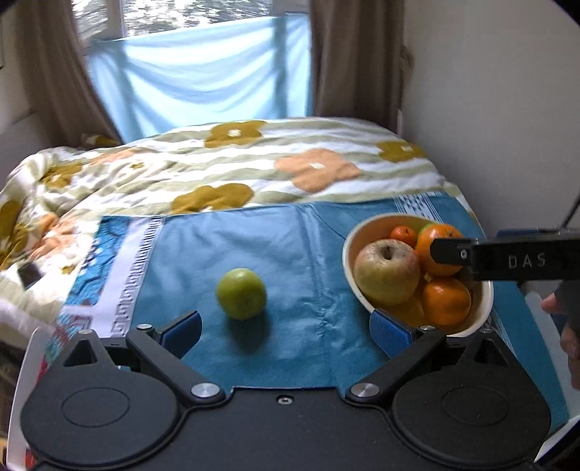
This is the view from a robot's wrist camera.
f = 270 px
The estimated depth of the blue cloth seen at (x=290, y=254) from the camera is 356 mm.
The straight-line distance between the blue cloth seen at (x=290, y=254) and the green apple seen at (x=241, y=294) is 111 mm.
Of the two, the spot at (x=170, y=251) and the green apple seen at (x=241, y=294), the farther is the spot at (x=170, y=251).
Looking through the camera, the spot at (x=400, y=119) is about 1324 mm away.
